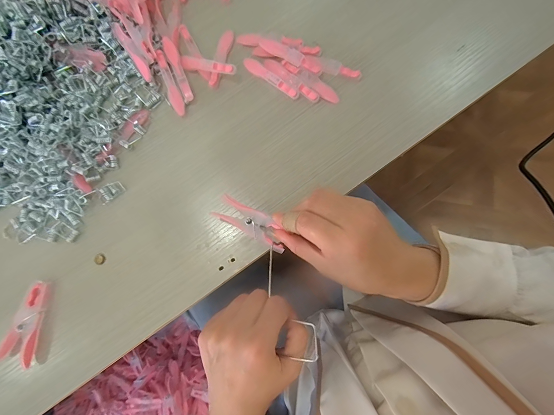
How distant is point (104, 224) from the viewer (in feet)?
0.990

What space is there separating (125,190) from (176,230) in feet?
0.239

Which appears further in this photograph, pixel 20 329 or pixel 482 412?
pixel 20 329

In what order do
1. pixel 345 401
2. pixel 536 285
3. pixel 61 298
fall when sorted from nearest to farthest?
pixel 345 401 → pixel 536 285 → pixel 61 298

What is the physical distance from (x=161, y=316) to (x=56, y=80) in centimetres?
29.7

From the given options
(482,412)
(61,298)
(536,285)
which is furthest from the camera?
(61,298)

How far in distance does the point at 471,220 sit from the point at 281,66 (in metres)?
1.017

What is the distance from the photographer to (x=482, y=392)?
0.578 ft

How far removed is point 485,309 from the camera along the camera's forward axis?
0.850 feet

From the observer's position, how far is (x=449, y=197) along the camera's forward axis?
40.93 inches

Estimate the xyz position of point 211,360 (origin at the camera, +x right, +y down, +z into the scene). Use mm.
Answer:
(-58, 136, 250)

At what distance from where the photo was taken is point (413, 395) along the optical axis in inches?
7.74

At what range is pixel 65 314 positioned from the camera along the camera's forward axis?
0.932 ft

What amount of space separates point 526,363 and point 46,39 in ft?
1.734

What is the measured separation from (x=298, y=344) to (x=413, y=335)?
0.102 m

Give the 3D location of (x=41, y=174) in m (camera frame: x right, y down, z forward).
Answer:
(-0.252, -0.035, 0.302)

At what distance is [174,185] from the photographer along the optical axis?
30.7 cm

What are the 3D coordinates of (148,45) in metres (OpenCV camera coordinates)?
(-0.142, -0.180, 0.313)

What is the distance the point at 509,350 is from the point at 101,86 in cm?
45.5

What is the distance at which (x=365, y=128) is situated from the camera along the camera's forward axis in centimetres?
30.9

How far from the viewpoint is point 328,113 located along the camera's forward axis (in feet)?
1.040

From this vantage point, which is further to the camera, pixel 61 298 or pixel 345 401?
pixel 61 298

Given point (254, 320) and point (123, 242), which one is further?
point (123, 242)
